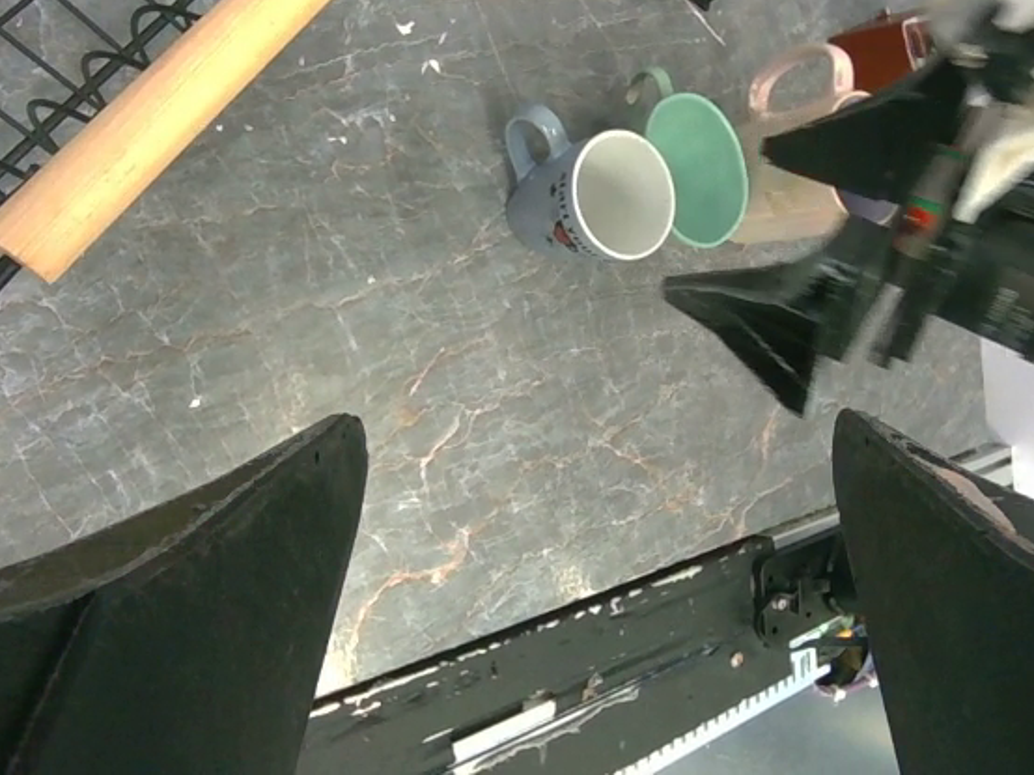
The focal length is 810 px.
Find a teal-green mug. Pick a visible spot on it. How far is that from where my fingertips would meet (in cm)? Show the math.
Where the fingertips would meet: at (596, 430), depth ≈ 14.9 cm
Teal-green mug: at (678, 120), depth ≈ 51.4 cm
Ahead = object depth - fingertip depth = 51.4 - 14.9 = 36.5 cm
Right of the fingertips ≈ 4.8 cm
Down from the fingertips ≈ -15.2 cm
Distance = √(ahead² + right² + down²) = √(36.5² + 4.8² + (-15.2)²) = 39.8 cm
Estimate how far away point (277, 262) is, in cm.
40.2
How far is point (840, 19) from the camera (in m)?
0.687
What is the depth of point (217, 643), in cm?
9.1
